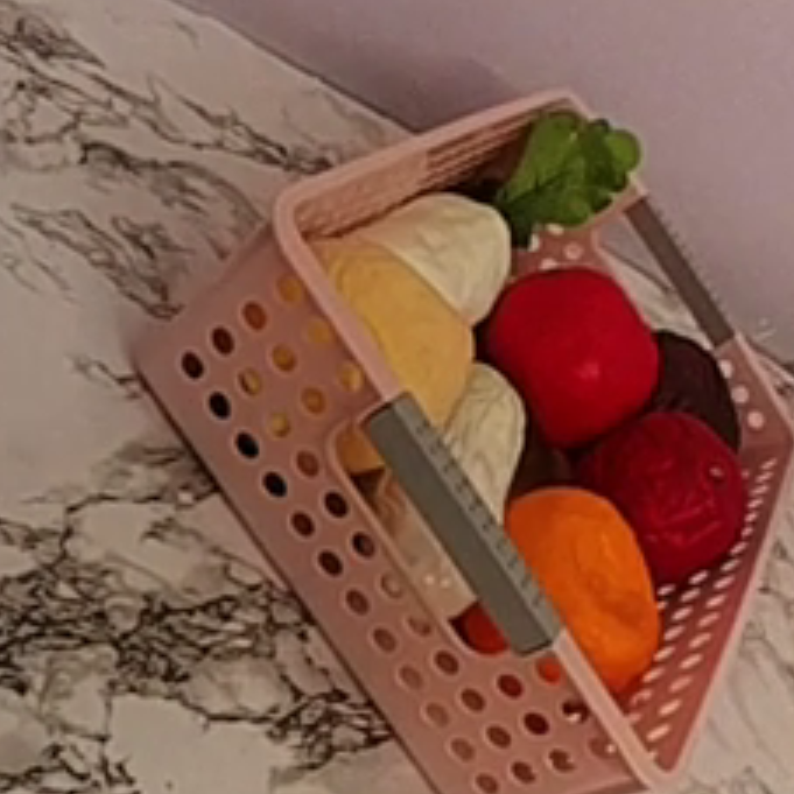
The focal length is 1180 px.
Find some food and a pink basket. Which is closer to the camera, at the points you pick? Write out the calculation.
Food: at (662, 473), depth ≈ 44.2 cm
Pink basket: at (260, 372), depth ≈ 34.2 cm
Comparison: 34.2 < 44.2
Answer: pink basket
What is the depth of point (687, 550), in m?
0.445
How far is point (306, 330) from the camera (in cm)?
32.7
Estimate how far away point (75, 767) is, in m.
0.299
